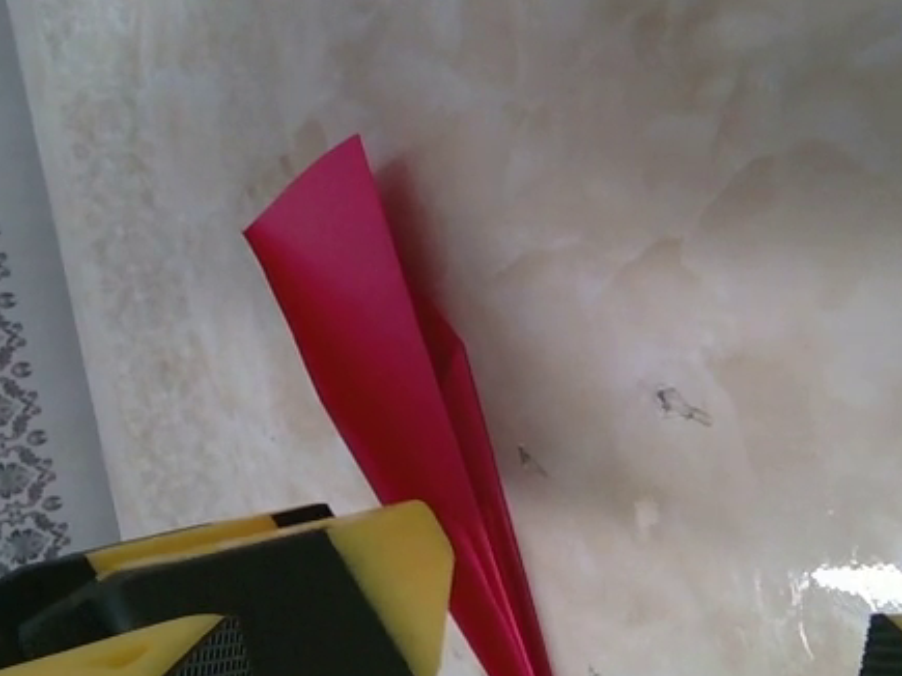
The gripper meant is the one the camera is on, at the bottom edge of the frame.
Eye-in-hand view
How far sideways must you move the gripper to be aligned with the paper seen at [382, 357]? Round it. 2 inches left
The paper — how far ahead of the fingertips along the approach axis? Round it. 5 inches
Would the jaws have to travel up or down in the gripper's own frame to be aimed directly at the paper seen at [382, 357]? down
